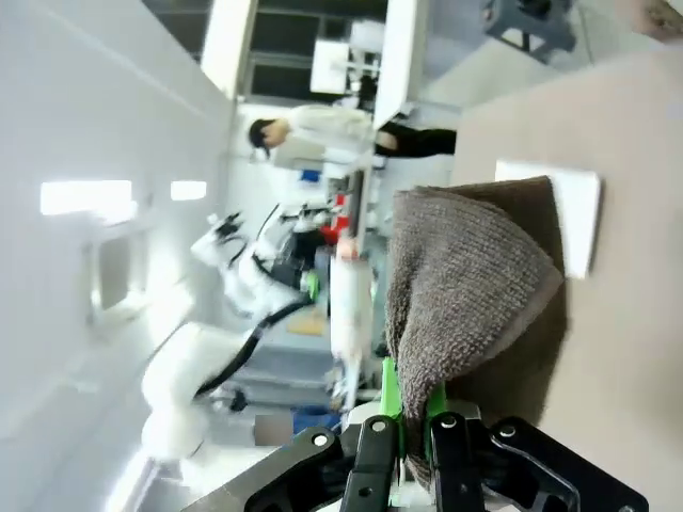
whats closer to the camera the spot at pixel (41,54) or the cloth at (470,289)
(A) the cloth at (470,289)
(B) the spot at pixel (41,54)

A

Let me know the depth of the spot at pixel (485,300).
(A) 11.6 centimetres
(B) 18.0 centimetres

A

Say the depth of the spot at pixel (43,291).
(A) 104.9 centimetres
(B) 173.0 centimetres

B

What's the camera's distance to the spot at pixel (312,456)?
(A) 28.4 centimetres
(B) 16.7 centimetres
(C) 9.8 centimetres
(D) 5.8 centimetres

C

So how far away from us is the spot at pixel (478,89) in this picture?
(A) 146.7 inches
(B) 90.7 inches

B

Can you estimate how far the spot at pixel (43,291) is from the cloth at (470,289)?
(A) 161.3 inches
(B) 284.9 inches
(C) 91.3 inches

C

